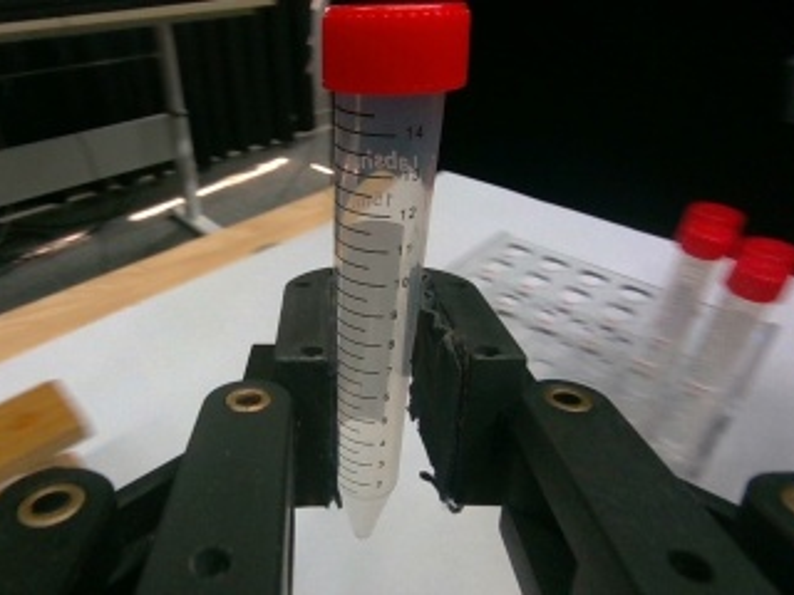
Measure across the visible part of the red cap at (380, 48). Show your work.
Real size: about 1.8 cm
Edges: (323, 48), (467, 48)
Apparent size = 467 - 323 = 144 px
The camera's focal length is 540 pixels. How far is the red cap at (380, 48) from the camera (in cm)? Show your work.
Depth = focal length * real size / apparent size = 540 * 1.8 / 144 = 6.8 cm
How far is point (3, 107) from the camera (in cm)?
171.9
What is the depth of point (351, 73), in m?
0.069
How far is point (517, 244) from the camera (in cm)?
34.8
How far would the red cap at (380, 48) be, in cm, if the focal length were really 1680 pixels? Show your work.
Depth = focal length * real size / apparent size = 1680 * 1.8 / 144 = 21.0 cm
